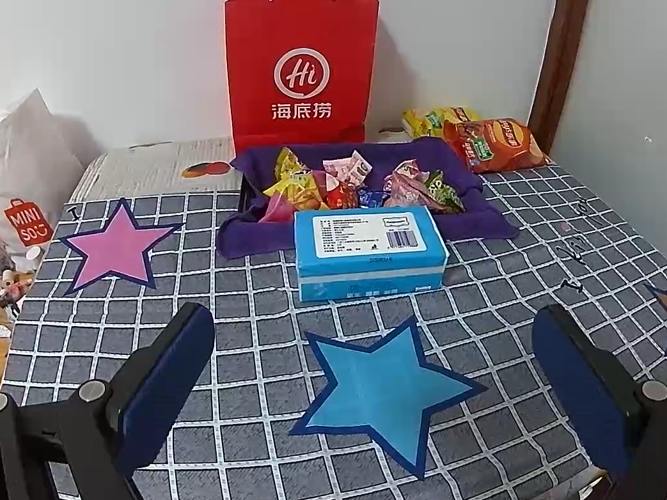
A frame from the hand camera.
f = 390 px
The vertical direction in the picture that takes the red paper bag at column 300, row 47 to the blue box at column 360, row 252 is down.
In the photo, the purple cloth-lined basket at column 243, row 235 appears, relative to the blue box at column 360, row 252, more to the left.
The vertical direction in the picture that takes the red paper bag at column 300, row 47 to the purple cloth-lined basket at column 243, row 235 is down.
